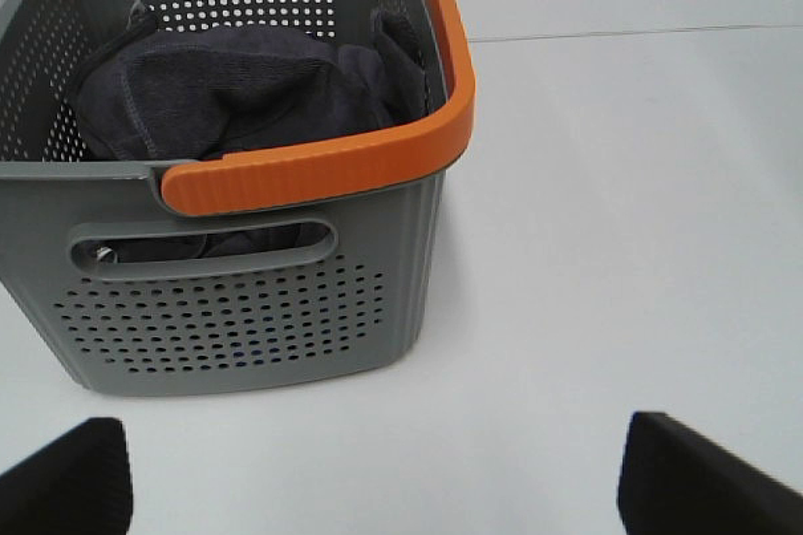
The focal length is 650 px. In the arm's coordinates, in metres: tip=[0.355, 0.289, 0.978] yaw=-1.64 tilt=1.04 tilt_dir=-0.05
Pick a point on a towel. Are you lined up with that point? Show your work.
Towel: at (240, 86)
Going straight down, the gripper lands: below the picture
Error right in the picture ~ -0.089 m
Error up in the picture ~ 0.318 m
Picture right, in the arm's axes = (cos(yaw), sin(yaw)) = (cos(-1.64), sin(-1.64)) = (-0.069, -0.998)
Picture up, in the arm's axes = (-sin(yaw), cos(yaw)) = (0.998, -0.069)
Move = error right * picture right + error up * picture up = -0.089 * (-0.069, -0.998) + 0.318 * (0.998, -0.069) = (0.324, 0.067) m
Target = tip + move = (0.355, 0.289) + (0.324, 0.067) = (0.679, 0.356) m
Distance to move = sqrt(0.324**2 + 0.067**2) = 0.331 m
Lined up (within 0.02 m)? 0.331 >= 0.02, so no
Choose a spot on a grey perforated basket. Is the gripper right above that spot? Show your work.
Grey perforated basket: at (240, 307)
Going straight down, the gripper lands: below the picture
Error right in the picture ~ -0.072 m
Error up in the picture ~ 0.157 m
Picture right, in the arm's axes = (cos(yaw), sin(yaw)) = (cos(-1.64), sin(-1.64)) = (-0.069, -0.998)
Picture up, in the arm's axes = (-sin(yaw), cos(yaw)) = (0.998, -0.069)
Move = error right * picture right + error up * picture up = -0.072 * (-0.069, -0.998) + 0.157 * (0.998, -0.069) = (0.162, 0.061) m
Target = tip + move = (0.355, 0.289) + (0.162, 0.061) = (0.517, 0.350) m
Distance to move = sqrt(0.162**2 + 0.061**2) = 0.173 m
Lined up (within 0.02 m)? 0.173 >= 0.02, so no
